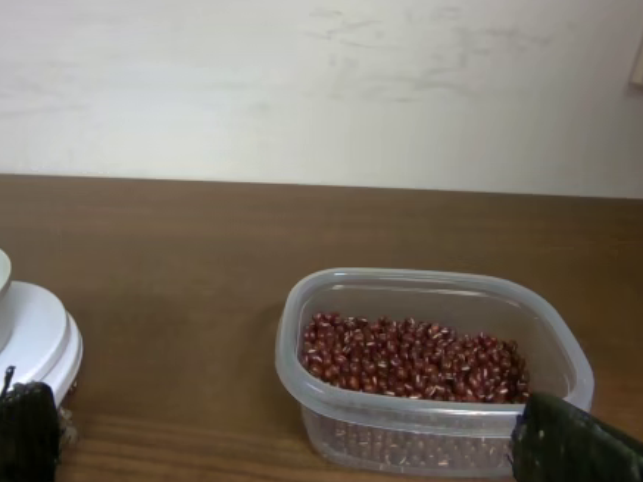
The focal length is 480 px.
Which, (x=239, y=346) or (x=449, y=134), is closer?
(x=239, y=346)

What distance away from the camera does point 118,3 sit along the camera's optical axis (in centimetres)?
52.5

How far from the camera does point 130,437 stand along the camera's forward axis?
0.285 metres

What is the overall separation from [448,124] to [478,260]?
18.8 centimetres

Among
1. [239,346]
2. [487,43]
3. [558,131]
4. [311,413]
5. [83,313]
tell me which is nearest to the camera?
[311,413]

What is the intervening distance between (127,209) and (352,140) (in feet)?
0.934

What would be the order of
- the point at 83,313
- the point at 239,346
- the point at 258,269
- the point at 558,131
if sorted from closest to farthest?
the point at 239,346 → the point at 83,313 → the point at 258,269 → the point at 558,131

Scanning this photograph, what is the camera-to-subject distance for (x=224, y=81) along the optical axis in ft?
1.850

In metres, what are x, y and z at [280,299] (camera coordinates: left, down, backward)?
(0.036, 0.050, -0.411)

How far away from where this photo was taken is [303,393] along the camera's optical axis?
0.231 meters

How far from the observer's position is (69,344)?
1.030 ft

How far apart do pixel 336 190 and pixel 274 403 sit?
1.155ft

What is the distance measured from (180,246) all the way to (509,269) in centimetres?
32.5

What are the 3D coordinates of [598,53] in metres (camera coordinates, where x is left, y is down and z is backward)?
(-0.300, -0.205, -0.533)

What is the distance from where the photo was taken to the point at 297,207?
56.9 centimetres

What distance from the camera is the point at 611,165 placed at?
59.7 cm

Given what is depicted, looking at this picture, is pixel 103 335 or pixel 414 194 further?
pixel 414 194

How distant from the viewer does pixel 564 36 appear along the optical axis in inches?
20.67

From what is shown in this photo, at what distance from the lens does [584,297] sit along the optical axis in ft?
1.415

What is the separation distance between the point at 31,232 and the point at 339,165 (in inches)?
14.36

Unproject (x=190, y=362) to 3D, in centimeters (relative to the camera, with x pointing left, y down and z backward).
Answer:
(9.5, 8.8, -34.1)

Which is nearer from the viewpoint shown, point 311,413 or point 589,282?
point 311,413

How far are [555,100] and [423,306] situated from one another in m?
0.374
